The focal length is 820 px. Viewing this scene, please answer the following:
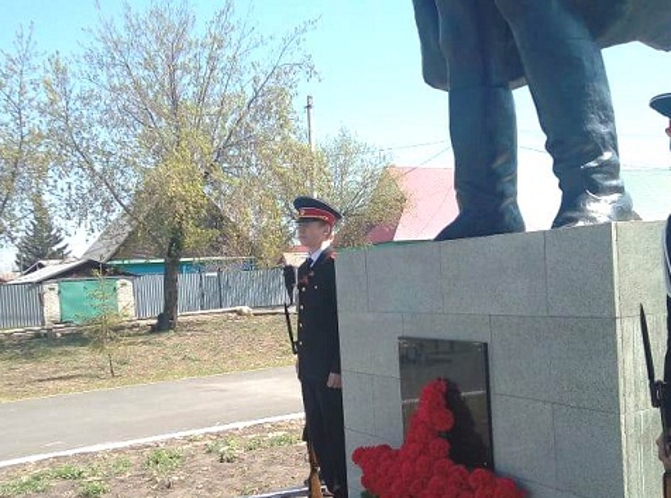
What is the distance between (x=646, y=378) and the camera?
2648mm

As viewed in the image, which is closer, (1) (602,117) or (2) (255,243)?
(1) (602,117)

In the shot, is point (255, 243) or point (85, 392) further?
point (255, 243)

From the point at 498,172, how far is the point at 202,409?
284 inches

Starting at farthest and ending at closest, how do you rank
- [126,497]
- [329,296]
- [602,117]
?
[126,497]
[329,296]
[602,117]

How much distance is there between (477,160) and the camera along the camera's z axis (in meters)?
3.64

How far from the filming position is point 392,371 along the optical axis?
3.81m

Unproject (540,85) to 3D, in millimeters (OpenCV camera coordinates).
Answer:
(789, -626, 3218)

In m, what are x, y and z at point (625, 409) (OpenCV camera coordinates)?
(0.92, 0.51, 2.59)

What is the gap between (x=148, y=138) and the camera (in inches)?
823

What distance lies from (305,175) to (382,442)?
18.5m

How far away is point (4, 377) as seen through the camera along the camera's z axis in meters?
15.7

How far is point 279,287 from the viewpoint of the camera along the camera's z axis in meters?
28.8

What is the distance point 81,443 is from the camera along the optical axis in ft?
27.4

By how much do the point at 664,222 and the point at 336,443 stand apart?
2.77 meters

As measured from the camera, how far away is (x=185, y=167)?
64.2ft

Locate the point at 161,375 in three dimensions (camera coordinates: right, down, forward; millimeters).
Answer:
(-3021, 2205, 14174)

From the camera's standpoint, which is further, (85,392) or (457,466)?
(85,392)

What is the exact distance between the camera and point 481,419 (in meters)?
3.21

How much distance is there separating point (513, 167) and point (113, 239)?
19.8 metres

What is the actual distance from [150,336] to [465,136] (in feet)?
57.3

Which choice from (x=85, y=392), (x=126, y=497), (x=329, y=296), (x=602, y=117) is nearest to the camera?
(x=602, y=117)

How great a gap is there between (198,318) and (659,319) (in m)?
21.0
